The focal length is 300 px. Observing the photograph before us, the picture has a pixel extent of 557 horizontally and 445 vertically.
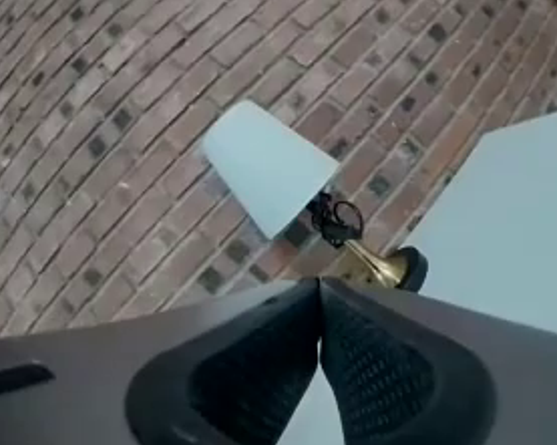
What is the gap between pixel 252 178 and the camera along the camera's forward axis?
432 millimetres

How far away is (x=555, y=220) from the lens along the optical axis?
0.273 meters

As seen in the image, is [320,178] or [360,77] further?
[360,77]

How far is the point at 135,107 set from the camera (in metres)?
0.577

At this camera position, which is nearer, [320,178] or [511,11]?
[320,178]

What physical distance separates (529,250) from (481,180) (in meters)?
0.232

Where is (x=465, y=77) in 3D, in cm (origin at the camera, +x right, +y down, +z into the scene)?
(42.7, -30.9, 55.4)

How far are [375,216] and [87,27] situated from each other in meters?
0.769

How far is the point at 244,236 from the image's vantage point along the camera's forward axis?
60.8 centimetres

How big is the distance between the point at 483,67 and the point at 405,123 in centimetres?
26.5

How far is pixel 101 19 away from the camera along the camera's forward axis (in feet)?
1.802

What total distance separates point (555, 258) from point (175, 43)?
72.7 cm

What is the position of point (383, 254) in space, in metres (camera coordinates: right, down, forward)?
(0.208, 0.071, 0.609)

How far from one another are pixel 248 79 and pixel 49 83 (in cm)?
47.2

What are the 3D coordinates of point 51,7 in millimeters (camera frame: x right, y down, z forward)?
(-592, -477, 545)

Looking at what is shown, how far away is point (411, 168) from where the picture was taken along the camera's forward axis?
0.585 meters

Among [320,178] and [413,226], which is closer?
[320,178]

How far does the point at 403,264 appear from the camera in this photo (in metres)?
0.483

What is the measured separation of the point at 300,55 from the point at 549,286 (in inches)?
22.38

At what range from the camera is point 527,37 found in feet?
1.748

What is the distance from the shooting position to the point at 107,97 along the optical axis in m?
0.574
